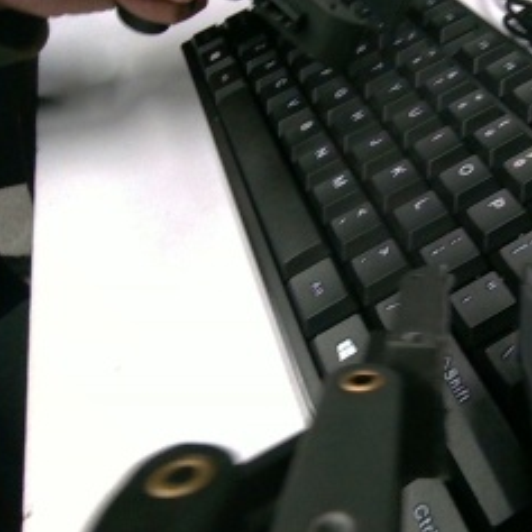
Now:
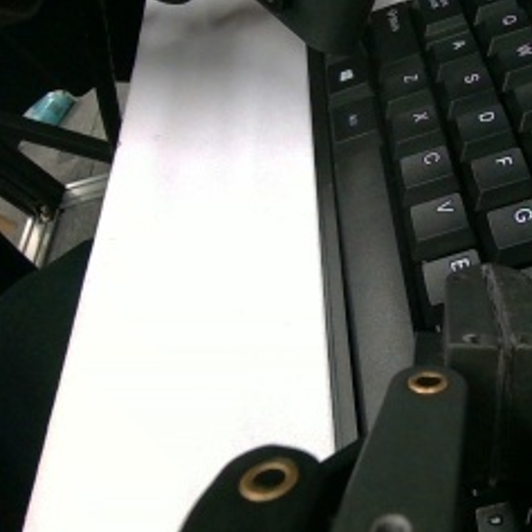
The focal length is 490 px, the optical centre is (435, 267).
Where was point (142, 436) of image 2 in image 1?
[111, 295]
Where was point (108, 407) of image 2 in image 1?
[79, 290]
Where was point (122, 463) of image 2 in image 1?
[99, 313]
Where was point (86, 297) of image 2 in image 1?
[41, 242]
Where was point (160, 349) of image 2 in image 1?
[111, 249]
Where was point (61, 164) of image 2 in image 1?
out of view
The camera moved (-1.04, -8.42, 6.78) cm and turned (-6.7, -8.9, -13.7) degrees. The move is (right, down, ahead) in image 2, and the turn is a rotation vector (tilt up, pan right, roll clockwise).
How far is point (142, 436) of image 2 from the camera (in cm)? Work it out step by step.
In image 1: (111, 295)
Lens distortion: small
Corrected for the turn = (111, 295) rotated by (6.7, 8.9, 13.7) degrees = (217, 175)
Parallax in y = 175 - 436 = -261 px
Pixels from centre = 175 - 267 = -92 px
Depth = (focal length * move down - pixels from centre * move ahead) / parallax = (490 * (-8.42) - (-92) * 6.78) / (-261) = (-4125.8 - (-623.76)) / (-261) = -3502.04 / (-261) = 13.4 cm
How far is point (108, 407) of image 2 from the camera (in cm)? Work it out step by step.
In image 1: (79, 290)
Lens distortion: small
Corrected for the turn = (79, 290) rotated by (6.7, 8.9, 13.7) degrees = (191, 164)
Parallax in y = 164 - 407 = -243 px
Pixels from centre = 164 - 267 = -103 px
Depth = (focal length * move down - pixels from centre * move ahead) / parallax = (490 * (-8.42) - (-103) * 6.78) / (-243) = (-4125.8 - (-698.34)) / (-243) = -3427.46 / (-243) = 14.1 cm
